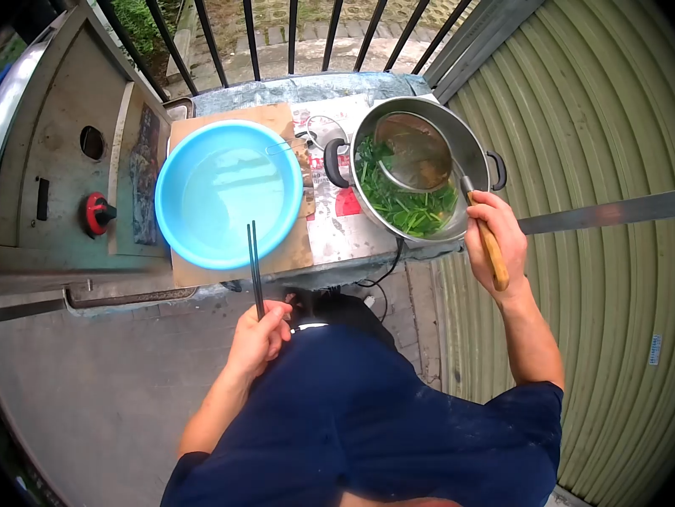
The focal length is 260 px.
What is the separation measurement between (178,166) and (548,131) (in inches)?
41.98

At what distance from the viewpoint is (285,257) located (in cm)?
64.3

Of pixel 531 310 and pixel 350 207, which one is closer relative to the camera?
pixel 531 310

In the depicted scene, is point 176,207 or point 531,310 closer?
point 531,310

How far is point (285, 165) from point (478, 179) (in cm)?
46.0

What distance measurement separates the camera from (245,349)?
0.353 metres

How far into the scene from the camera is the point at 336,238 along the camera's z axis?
680 millimetres

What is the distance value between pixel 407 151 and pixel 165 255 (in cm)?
66.2

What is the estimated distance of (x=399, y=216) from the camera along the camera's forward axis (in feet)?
1.902

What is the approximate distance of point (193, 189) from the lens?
584mm

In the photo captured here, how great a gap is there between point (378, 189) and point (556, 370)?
0.524m

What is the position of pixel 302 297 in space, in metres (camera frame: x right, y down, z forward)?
(-0.194, 0.246, 1.424)

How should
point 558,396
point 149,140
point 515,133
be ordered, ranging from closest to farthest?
1. point 558,396
2. point 149,140
3. point 515,133

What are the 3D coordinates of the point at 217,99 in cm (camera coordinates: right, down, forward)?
(-38.0, -48.0, 64.4)

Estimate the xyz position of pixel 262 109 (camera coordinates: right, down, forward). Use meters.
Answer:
(-0.216, -0.408, 0.637)

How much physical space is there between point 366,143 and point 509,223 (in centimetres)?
40.4

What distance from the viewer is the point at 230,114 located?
0.628 metres

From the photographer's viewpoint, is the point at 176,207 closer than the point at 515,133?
Yes

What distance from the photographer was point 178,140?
1.937 feet

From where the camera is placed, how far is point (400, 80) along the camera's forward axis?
0.722 m

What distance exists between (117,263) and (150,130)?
1.174 ft

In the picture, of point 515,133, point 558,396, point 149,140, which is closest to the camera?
point 558,396

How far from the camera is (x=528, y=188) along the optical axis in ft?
2.332
